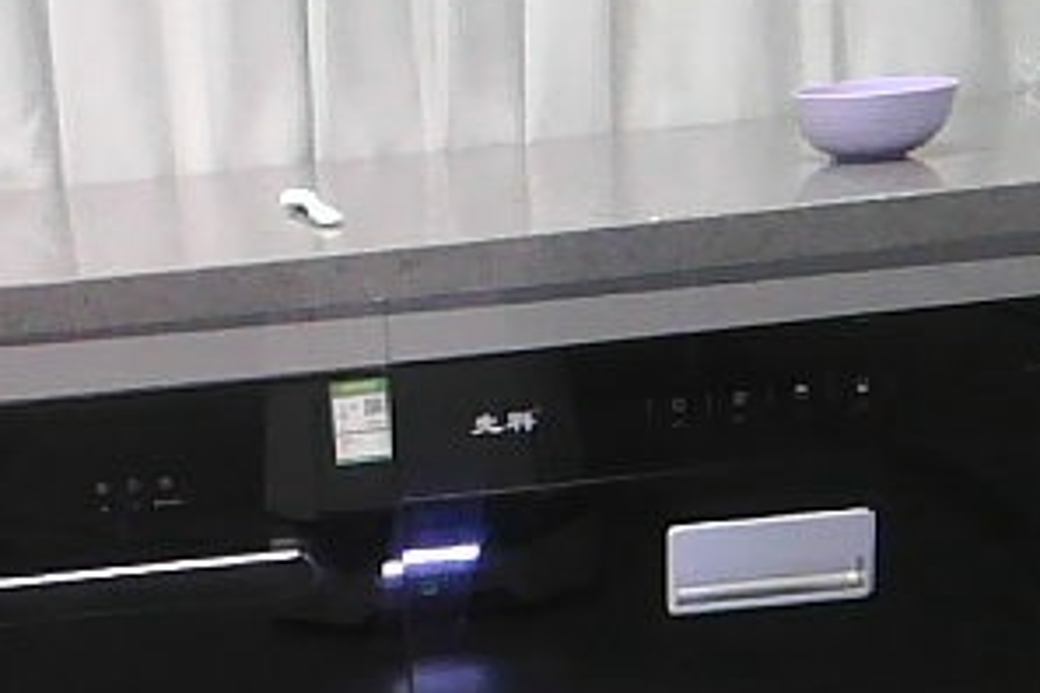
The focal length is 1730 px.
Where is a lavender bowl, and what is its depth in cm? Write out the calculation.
Pixel: (856, 117)
Opposite edges: (800, 119), (943, 119)
Apparent size = 943 - 800 = 143 px
Actual size ≈ 11.1 cm
Distance = focal length × actual size / apparent size = 1730 × 11.1 / 143 = 134.3 cm
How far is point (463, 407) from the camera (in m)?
1.333
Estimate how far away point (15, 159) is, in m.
1.872
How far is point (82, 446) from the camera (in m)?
1.333
